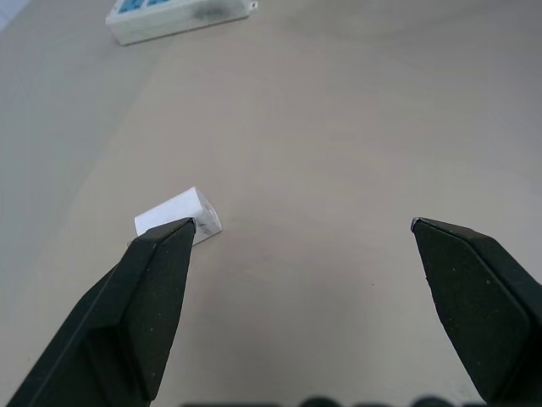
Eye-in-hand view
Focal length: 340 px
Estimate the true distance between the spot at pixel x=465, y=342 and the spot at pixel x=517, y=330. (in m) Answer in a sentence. The direct distance between the spot at pixel x=465, y=342 and the spot at pixel x=517, y=330 works out to 0.019 metres.
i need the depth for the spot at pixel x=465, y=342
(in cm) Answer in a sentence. The distance between the lens and the spot at pixel x=465, y=342 is 7.7 centimetres.
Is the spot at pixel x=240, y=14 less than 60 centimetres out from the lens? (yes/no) Yes
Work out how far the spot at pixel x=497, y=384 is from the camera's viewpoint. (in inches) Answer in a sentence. In camera coordinates, the spot at pixel x=497, y=384 has a depth of 2.6 inches.
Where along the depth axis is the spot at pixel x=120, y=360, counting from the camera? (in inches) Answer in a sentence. From where the picture was taken, the spot at pixel x=120, y=360 is about 2.4 inches away.
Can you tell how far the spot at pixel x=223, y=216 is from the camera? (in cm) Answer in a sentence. The estimated depth of the spot at pixel x=223, y=216 from the camera is 22.9 centimetres.
